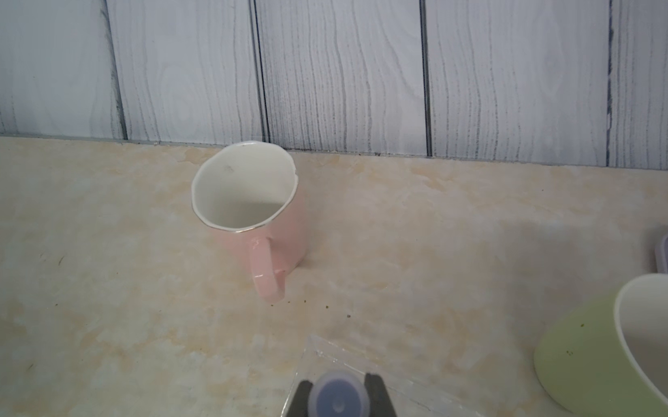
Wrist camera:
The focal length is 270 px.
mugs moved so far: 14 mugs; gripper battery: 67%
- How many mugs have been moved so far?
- 14 mugs have been moved so far.
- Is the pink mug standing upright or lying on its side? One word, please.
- Upright
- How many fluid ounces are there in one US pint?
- There are 16 US fluid ounces in one US pint.
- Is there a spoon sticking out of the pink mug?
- No, there's no spoon in the pink mug.
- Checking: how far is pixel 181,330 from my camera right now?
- Approx. 0.254 metres.
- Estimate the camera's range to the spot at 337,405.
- Approx. 0.071 metres.
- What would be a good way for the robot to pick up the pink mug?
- Grip it gently by its handle or rim and keep it level while lifting.
